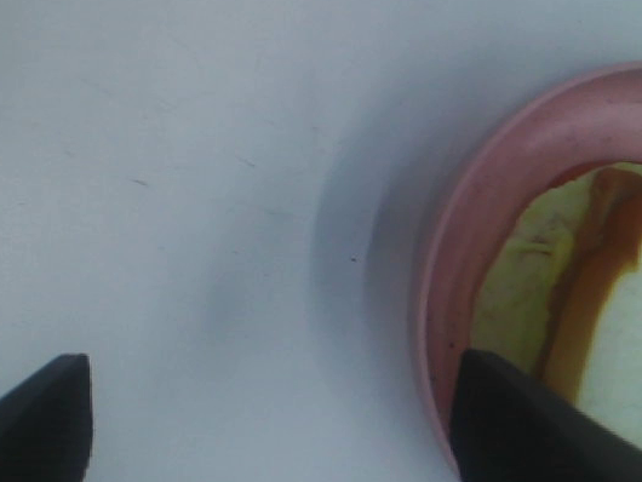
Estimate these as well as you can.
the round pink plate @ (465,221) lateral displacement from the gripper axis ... right 3.3 inches
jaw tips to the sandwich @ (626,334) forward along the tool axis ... 3.7 inches
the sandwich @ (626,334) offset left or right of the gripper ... right 5.2 inches
